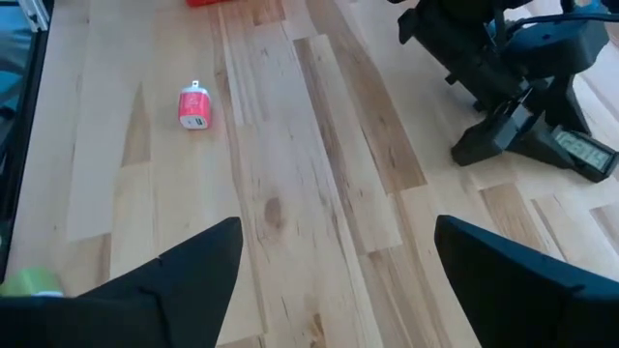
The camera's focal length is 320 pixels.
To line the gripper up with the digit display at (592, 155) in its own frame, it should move 25.6 cm to the right and 3.3 cm down.
